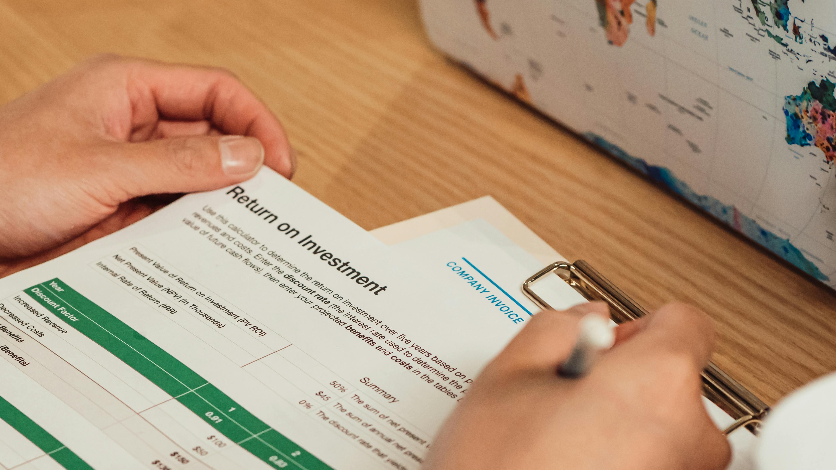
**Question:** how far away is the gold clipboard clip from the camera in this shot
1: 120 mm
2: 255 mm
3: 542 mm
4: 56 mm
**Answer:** 3: 542 mm

